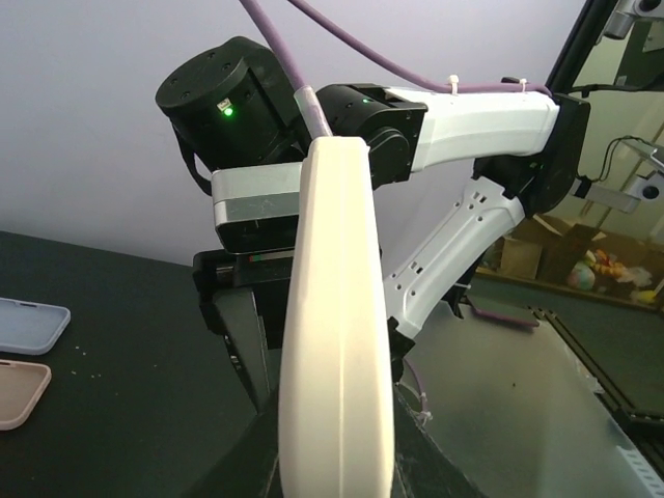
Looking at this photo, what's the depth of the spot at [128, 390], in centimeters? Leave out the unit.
46.1
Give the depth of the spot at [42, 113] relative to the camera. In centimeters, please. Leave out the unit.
62.4
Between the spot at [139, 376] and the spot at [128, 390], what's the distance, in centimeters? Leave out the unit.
2.3
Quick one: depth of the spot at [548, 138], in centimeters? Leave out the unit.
39.8
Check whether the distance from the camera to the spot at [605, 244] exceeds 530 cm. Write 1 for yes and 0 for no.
0
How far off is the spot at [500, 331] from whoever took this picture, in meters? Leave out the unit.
0.794
